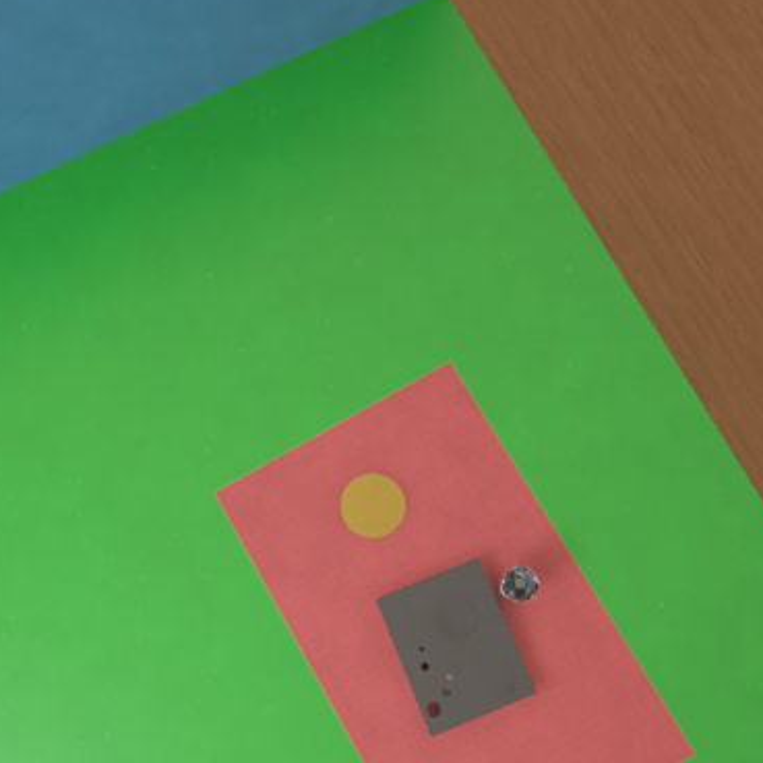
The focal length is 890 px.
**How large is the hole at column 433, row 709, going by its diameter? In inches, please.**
0.8

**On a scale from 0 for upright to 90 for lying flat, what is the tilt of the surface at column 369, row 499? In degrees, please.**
90

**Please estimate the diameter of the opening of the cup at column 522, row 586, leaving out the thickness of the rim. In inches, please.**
1.7

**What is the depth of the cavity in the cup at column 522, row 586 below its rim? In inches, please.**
1.7

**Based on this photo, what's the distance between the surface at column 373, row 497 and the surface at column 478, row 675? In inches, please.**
10.7

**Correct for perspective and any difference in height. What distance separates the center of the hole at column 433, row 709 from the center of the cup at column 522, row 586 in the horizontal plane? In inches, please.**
7.6

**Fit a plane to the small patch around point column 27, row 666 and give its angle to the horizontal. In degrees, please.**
0

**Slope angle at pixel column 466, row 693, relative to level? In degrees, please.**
0

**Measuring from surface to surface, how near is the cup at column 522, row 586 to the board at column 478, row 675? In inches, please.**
0.4

